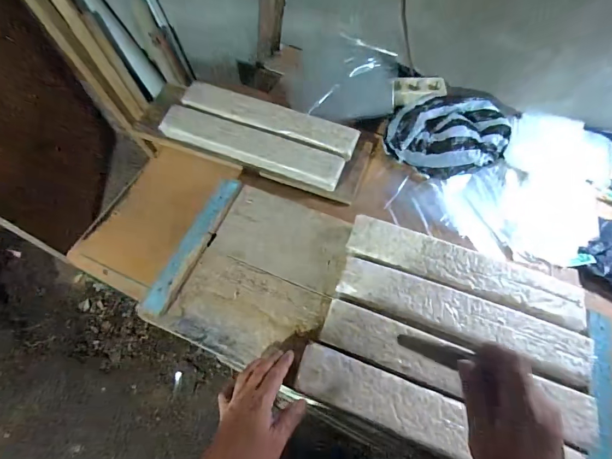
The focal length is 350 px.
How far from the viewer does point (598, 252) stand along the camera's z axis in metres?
0.637

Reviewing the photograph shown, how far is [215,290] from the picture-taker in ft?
1.854

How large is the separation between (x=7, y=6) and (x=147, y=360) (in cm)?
131.3

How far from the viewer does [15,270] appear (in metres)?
1.601

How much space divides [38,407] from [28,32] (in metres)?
1.359

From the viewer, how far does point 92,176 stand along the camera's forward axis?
172.3 cm

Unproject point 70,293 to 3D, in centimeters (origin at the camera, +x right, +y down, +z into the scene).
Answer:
(-106.9, 29.2, 158.8)

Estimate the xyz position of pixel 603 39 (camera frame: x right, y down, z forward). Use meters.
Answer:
(0.540, -0.346, 0.634)

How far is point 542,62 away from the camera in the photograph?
2.344ft

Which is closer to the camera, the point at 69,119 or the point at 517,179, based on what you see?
the point at 517,179

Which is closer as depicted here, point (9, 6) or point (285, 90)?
point (285, 90)

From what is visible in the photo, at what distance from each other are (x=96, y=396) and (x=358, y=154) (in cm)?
133.8

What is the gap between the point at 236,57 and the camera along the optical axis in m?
1.051

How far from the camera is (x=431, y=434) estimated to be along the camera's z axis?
442 millimetres

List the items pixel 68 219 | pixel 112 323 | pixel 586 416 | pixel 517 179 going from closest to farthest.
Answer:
1. pixel 586 416
2. pixel 517 179
3. pixel 112 323
4. pixel 68 219

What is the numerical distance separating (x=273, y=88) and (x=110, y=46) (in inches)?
28.04

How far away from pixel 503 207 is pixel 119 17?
1.303 m

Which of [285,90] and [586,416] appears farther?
[285,90]

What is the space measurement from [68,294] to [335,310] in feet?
5.100

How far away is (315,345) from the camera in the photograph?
495 mm

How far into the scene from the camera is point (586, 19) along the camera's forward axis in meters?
0.629

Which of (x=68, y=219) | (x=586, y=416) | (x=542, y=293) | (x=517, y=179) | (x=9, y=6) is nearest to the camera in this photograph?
(x=586, y=416)

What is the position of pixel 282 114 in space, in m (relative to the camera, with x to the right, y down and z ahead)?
(-0.049, -0.238, 0.722)
